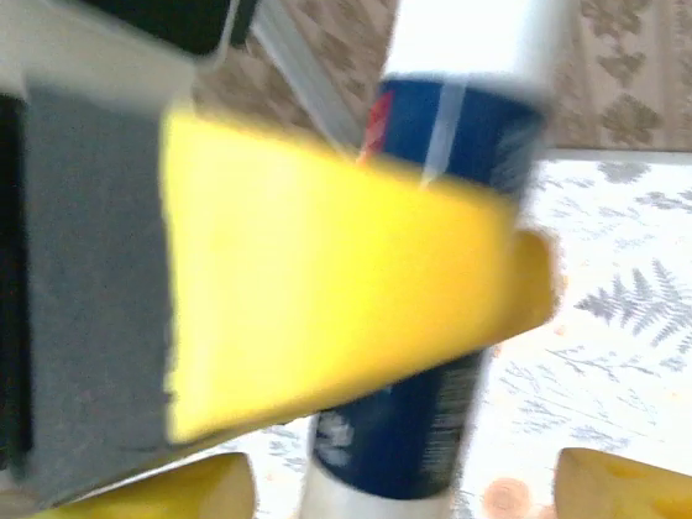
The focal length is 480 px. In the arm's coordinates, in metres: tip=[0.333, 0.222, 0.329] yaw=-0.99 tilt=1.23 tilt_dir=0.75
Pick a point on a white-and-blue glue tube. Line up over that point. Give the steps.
White-and-blue glue tube: pixel (460, 110)
Where the gripper would land: (405, 473)
Gap right in the image ≈ 0.033 m
Gap up in the image ≈ 0.019 m
Image right, in the arm's axes = (cos(yaw), sin(yaw)) = (cos(-0.99), sin(-0.99)) = (0.549, -0.836)
Image up, in the arm's axes = (-sin(yaw), cos(yaw)) = (0.836, 0.549)
Move = gap right * image right + gap up * image up = 0.033 * (0.549, -0.836) + 0.019 * (0.836, 0.549) = (0.034, -0.017) m
Target = tip + move = (0.333, 0.222) + (0.034, -0.017) = (0.367, 0.205) m
Length of the move = sqrt(0.034^2 + (-0.017)^2) = 0.038 m
Lined up already (within 0.02 m)? 0.038 >= 0.02, so no
